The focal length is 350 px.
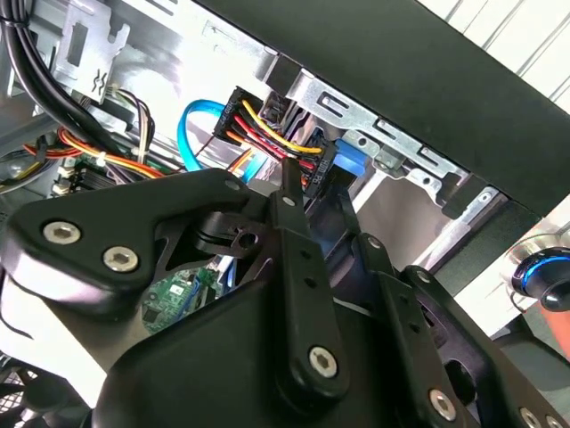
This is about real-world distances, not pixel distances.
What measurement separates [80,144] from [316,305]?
20.3cm

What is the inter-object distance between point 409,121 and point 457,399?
0.310 feet

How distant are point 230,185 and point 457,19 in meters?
0.26

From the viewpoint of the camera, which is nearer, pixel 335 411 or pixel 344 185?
pixel 335 411

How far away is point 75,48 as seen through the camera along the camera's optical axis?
0.23m

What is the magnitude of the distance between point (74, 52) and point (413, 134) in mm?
221

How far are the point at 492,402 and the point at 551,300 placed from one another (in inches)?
13.76

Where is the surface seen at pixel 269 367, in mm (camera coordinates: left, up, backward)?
(3, -30, -67)

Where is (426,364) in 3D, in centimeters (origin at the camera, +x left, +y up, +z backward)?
(-3.1, -3.3, -7.6)

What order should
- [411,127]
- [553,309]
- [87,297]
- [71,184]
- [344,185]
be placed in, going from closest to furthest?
[87,297], [411,127], [344,185], [71,184], [553,309]

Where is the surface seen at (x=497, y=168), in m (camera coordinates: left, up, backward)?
(-0.085, 0.017, -0.139)

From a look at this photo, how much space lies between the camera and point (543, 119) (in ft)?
0.42

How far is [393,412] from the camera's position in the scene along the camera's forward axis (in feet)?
0.23

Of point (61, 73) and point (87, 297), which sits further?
point (61, 73)

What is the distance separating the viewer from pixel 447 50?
11.8 centimetres

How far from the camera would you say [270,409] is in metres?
0.06

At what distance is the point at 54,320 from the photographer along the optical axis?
0.212 feet

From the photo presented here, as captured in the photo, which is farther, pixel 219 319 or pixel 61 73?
pixel 61 73

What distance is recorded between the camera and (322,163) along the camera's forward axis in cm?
15.5

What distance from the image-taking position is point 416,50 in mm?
119

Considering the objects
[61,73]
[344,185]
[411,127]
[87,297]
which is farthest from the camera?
[61,73]

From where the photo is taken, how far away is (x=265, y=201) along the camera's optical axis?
0.12m
